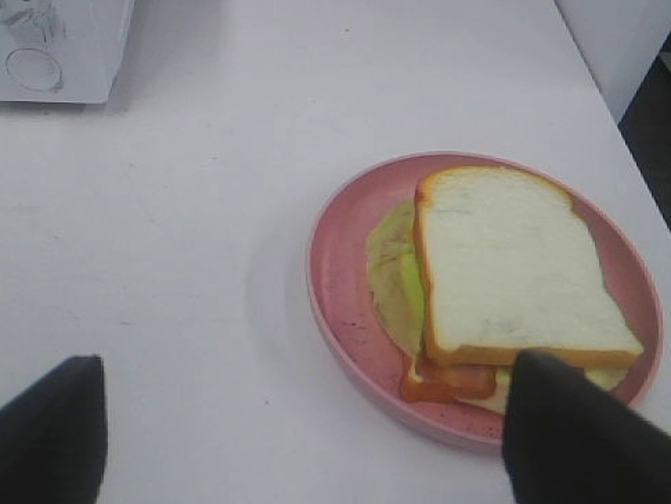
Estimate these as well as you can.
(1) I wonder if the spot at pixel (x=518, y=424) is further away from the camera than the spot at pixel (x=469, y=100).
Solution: nope
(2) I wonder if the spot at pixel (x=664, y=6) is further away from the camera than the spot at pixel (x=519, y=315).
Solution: yep
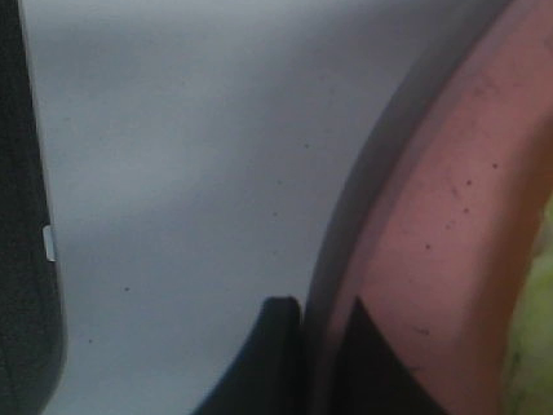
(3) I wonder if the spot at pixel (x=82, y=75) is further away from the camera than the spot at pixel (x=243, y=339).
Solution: nope
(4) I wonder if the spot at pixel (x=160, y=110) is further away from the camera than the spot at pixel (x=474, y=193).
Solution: yep
